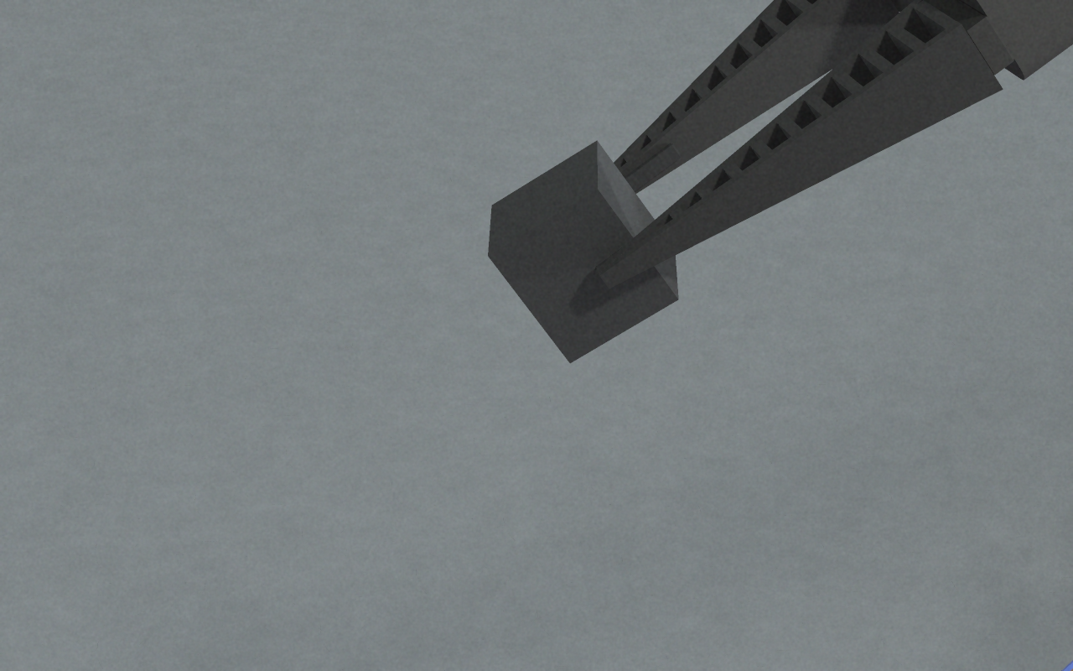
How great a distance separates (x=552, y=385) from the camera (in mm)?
3436

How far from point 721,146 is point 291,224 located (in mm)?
850

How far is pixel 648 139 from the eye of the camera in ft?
2.000

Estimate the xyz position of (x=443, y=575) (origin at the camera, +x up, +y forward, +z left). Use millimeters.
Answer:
(-276, 2900, 106)

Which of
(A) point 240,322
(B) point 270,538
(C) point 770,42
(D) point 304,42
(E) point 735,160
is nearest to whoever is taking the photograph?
(E) point 735,160

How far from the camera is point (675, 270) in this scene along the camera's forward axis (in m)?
0.589

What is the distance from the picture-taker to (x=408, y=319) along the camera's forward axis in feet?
12.011

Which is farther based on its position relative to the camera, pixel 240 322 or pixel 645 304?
pixel 240 322

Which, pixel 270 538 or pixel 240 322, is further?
pixel 240 322

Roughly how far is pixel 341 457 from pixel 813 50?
2.633 m

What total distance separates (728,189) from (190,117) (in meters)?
4.128

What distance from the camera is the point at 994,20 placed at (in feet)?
1.774

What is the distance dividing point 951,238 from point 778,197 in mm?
3520

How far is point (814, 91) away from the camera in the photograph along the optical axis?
56.2 centimetres

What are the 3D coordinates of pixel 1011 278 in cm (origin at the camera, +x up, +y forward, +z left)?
(8.8, 385.2, -72.5)

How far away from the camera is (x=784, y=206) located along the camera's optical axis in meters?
4.162

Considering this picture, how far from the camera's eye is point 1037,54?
1.788ft

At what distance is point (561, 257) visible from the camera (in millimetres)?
573

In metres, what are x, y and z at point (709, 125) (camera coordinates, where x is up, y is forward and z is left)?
(0.050, 0.602, -0.041)

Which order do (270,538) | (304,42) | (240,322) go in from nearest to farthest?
(270,538)
(240,322)
(304,42)

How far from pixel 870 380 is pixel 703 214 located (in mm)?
2938

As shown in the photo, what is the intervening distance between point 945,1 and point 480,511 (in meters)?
2.525

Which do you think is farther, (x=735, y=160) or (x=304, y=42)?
(x=304, y=42)
